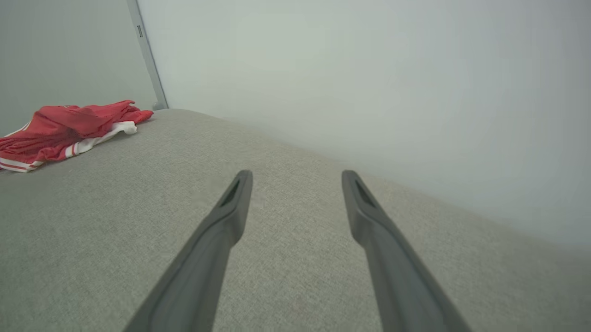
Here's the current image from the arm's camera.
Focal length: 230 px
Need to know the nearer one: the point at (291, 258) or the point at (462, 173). The point at (291, 258)
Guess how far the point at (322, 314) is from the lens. About 169 millimeters
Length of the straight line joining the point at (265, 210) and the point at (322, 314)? About 121 millimeters
